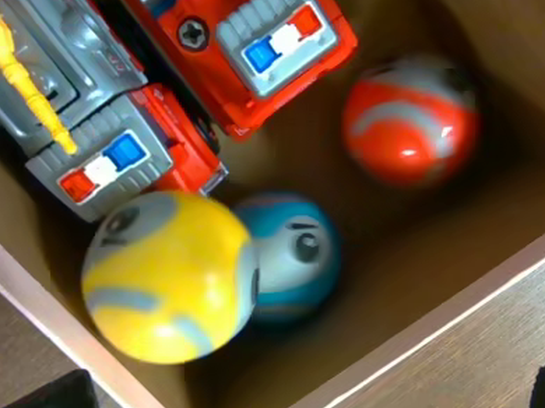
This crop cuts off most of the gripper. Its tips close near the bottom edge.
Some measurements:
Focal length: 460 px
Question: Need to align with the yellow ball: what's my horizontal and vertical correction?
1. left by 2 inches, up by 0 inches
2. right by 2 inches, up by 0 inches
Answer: 1

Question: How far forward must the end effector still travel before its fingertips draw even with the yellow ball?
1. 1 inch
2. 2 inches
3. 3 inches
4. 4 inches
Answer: 2

